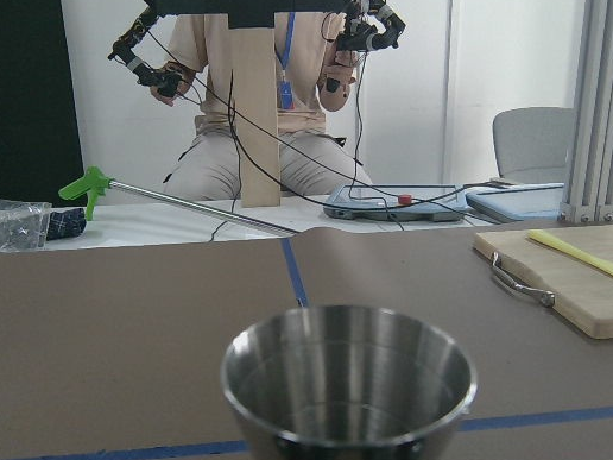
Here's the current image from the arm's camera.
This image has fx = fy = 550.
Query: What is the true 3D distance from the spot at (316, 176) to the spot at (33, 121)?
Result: about 1404 mm
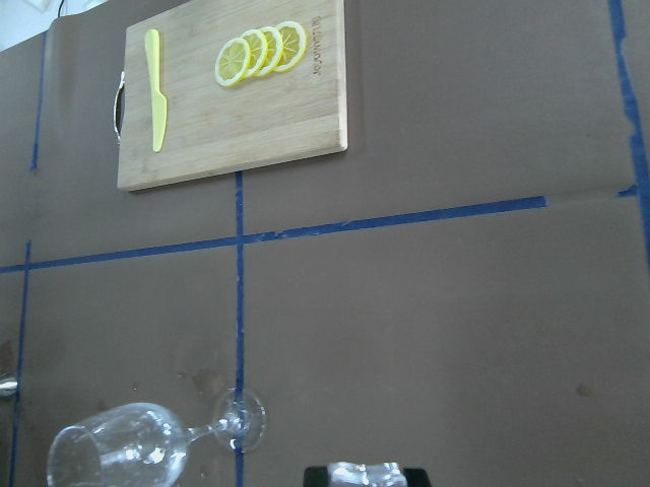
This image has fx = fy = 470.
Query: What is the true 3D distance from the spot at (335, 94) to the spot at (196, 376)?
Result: about 354 mm
